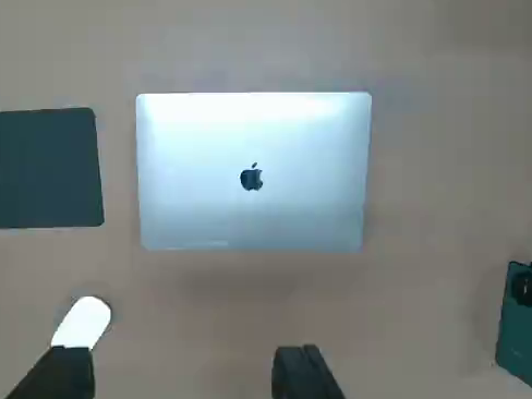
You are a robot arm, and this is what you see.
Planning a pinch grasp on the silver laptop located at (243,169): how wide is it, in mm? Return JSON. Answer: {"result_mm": 209}
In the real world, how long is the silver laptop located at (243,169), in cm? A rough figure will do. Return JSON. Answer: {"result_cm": 31}
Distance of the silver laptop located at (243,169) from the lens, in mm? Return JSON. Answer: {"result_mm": 567}
